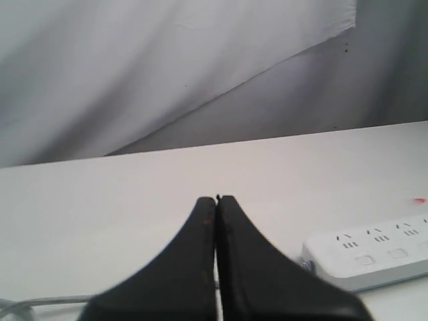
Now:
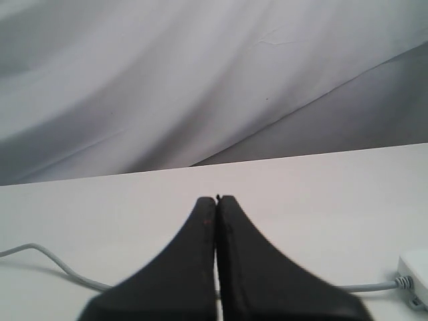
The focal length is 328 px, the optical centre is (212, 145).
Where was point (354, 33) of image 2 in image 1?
[268, 25]
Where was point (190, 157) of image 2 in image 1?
[102, 147]
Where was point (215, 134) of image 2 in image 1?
[131, 121]
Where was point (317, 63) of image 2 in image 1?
[234, 52]
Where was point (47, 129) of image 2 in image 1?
out of view
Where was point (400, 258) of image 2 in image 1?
[304, 244]
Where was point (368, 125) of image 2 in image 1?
[280, 114]
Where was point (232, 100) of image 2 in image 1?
[149, 86]
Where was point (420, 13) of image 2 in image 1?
[327, 10]
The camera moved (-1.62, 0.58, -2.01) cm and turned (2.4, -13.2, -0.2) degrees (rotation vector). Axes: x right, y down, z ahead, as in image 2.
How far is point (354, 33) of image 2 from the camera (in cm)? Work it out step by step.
In image 1: (268, 25)
Lens distortion: small
Corrected for the turn = (268, 25) rotated by (-2.4, 13.2, 0.2) degrees = (349, 33)
Shift in x = 349 − 354 = -5 px, too small to triangulate
Depth ≈ 80.6 cm
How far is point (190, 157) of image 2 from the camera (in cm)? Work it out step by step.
In image 1: (102, 147)
Lens distortion: small
Corrected for the turn = (102, 147) rotated by (-2.4, 13.2, 0.2) degrees = (181, 160)
Shift in x = 181 − 190 = -9 px, too small to triangulate
Depth ≈ 85.4 cm
